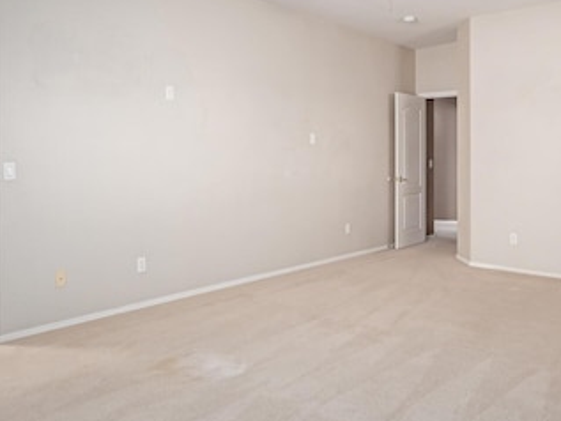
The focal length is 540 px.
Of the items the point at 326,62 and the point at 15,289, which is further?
the point at 326,62

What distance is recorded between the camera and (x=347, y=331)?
3.73 m

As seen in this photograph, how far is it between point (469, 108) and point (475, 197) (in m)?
0.98

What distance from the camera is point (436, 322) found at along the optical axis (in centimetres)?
388

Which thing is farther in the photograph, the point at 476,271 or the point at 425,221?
the point at 425,221

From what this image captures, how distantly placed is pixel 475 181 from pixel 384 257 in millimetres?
1381

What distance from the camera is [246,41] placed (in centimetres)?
504

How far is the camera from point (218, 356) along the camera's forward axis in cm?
333

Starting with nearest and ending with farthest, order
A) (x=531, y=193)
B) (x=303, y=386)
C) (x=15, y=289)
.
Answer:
(x=303, y=386) < (x=15, y=289) < (x=531, y=193)

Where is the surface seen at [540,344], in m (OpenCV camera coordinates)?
(1.66, 0.84, 3.43)

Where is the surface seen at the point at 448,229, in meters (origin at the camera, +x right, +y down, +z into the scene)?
(2.84, 0.29, 9.00)

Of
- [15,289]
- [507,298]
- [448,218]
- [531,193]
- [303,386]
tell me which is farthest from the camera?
[448,218]

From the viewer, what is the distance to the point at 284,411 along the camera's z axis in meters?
2.62

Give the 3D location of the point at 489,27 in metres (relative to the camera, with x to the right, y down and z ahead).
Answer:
(2.24, -1.97, 5.50)

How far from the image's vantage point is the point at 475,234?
584 cm

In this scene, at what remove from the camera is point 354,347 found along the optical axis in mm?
3425

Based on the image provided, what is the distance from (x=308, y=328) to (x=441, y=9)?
11.7 feet

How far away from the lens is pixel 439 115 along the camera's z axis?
9.46m

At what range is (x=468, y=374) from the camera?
9.77 ft

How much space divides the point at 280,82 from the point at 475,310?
286 centimetres

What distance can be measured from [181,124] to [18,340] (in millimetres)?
1986

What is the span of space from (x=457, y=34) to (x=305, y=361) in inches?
186

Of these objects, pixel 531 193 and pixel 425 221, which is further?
pixel 425 221
